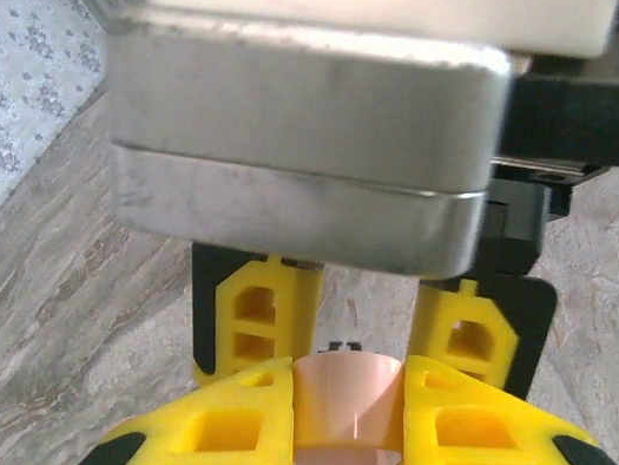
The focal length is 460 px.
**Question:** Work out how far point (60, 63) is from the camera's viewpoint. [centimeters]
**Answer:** 72.6 cm.

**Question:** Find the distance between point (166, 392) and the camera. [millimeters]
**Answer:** 348 mm.

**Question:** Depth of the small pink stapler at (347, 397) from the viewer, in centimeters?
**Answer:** 7.4 cm.

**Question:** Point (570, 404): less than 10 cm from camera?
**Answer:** No.

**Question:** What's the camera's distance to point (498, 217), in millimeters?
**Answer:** 97 mm.

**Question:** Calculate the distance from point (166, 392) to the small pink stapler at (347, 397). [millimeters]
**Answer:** 309 mm.

